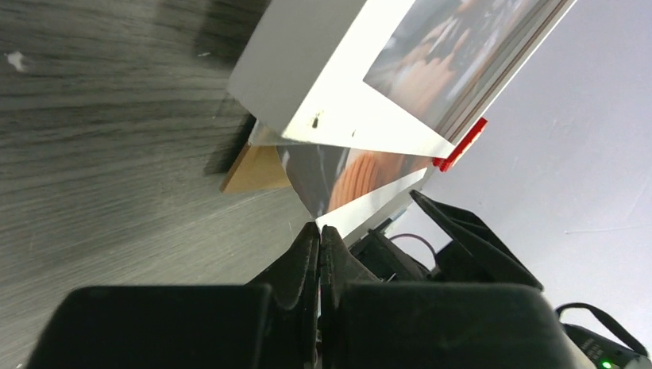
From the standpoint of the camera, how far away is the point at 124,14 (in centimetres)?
6.4

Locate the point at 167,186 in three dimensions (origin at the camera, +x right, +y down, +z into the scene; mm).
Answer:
(-50, 1, 106)

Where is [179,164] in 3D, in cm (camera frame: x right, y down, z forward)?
(-4.5, -0.6, 10.4)

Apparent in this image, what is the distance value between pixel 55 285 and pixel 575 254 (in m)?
0.90

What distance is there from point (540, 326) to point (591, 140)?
82.9cm

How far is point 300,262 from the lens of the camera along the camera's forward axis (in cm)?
9.3

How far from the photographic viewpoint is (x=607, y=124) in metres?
0.66

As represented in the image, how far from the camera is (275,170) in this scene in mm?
145

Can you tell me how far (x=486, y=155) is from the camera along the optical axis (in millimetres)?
778

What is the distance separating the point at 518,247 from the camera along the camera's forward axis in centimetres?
79.2

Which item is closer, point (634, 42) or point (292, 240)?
point (292, 240)

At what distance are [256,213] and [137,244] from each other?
0.07 metres

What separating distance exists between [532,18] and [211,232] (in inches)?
15.66

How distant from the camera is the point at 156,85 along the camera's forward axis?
0.260 feet

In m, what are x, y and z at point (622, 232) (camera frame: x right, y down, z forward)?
(0.598, 0.096, 0.689)

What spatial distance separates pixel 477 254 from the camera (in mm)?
278

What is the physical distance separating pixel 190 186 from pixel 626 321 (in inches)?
37.11

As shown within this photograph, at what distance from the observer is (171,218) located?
0.12m

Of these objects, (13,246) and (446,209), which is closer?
(13,246)

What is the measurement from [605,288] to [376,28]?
912 mm

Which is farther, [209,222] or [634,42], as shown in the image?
[634,42]

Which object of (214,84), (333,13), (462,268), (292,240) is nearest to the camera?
(333,13)

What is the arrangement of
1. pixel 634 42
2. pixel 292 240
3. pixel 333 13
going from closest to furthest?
1. pixel 333 13
2. pixel 292 240
3. pixel 634 42
